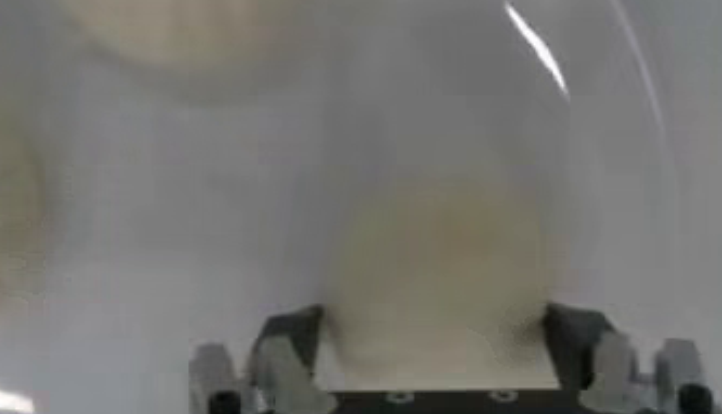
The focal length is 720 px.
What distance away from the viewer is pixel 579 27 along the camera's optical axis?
22.6 centimetres

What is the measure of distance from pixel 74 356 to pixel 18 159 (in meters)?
0.061

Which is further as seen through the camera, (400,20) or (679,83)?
(679,83)

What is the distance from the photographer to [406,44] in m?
0.230

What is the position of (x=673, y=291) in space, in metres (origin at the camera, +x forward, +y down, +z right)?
(0.243, 0.029, 0.108)

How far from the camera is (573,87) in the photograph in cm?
23.2

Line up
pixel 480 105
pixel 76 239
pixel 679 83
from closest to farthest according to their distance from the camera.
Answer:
pixel 76 239
pixel 480 105
pixel 679 83

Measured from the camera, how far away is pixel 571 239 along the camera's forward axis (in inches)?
9.56

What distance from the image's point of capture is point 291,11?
22.0 cm

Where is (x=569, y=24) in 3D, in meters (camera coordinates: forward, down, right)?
(0.226, -0.059, 0.068)

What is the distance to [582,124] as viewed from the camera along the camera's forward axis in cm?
23.5

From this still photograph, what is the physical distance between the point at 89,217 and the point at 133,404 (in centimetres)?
5.8

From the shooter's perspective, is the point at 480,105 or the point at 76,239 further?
the point at 480,105

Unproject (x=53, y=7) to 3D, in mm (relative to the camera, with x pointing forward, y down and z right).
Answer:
(205, -57, -87)

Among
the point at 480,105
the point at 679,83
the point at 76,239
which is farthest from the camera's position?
the point at 679,83

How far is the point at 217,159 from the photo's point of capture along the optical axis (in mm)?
222

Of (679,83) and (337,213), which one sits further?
(679,83)

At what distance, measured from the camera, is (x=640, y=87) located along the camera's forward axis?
0.748ft

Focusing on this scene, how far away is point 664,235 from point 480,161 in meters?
0.068

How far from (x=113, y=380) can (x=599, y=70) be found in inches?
7.13

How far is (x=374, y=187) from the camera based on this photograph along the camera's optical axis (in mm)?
233

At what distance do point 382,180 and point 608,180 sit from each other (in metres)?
0.077
